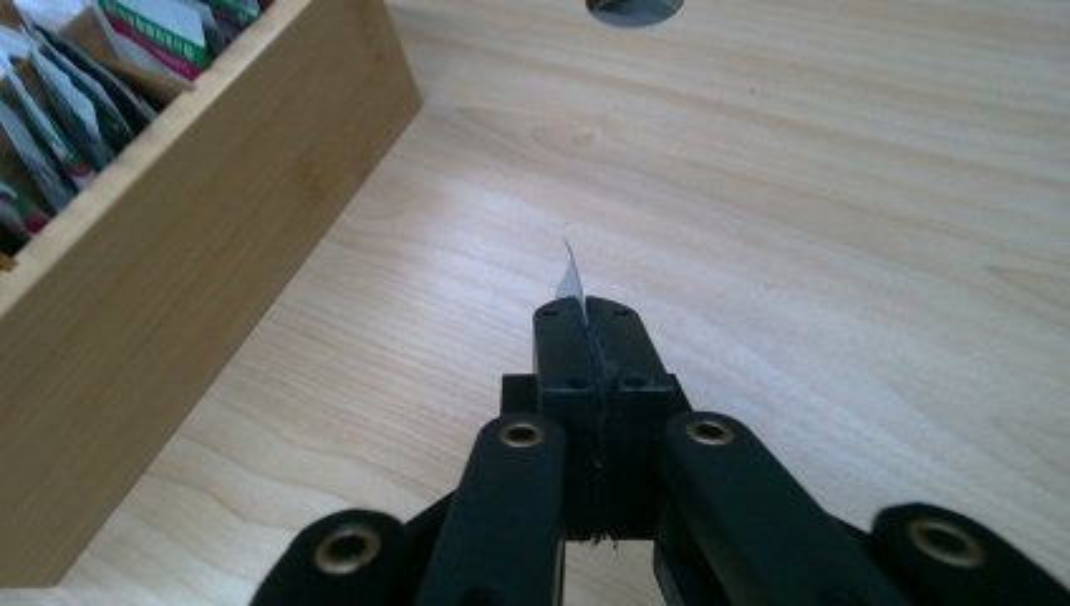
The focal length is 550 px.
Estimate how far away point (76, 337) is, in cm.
15.5
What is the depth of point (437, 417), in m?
0.189
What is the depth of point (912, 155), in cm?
21.5
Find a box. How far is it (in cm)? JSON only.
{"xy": [140, 289], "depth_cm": 16.7}
